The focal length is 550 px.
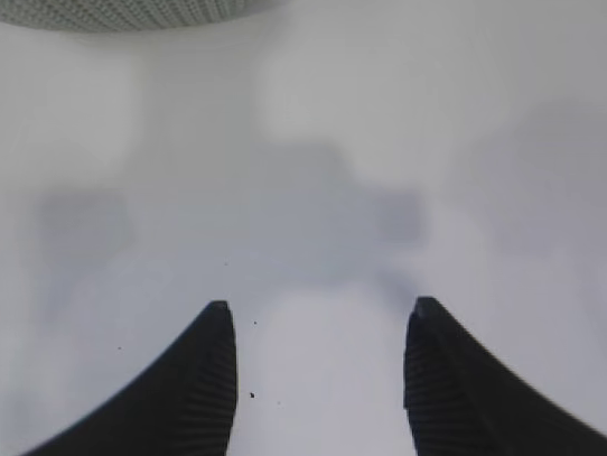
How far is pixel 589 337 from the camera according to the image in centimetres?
23.0

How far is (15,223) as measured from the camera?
23.7 centimetres

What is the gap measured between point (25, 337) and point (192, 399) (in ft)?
0.580

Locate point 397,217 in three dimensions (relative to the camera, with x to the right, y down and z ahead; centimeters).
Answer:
(4.0, -0.4, 23.6)

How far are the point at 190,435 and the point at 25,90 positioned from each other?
0.210m

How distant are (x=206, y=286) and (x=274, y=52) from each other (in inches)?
4.22

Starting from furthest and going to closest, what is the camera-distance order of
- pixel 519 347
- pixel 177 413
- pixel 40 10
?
1. pixel 519 347
2. pixel 40 10
3. pixel 177 413

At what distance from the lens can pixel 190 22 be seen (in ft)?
0.785

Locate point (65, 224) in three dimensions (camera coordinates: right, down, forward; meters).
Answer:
(-0.100, -0.002, 0.237)

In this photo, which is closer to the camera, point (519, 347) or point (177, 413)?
point (177, 413)

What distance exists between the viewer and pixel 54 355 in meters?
0.232

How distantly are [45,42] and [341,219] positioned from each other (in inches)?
5.98

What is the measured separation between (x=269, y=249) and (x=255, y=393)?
0.059m

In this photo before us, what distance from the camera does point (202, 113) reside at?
0.791 ft

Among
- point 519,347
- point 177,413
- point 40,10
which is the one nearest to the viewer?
point 177,413

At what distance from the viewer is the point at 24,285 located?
23.4cm

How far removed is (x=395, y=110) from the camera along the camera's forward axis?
240 mm

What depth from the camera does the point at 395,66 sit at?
0.242 meters

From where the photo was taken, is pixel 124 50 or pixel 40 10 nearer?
pixel 40 10

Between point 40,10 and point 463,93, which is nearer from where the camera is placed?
point 40,10

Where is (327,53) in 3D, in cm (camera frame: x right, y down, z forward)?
(1.1, -7.9, 24.3)

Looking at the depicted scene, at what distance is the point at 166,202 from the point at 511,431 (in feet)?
0.625

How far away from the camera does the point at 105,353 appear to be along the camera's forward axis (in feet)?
0.760
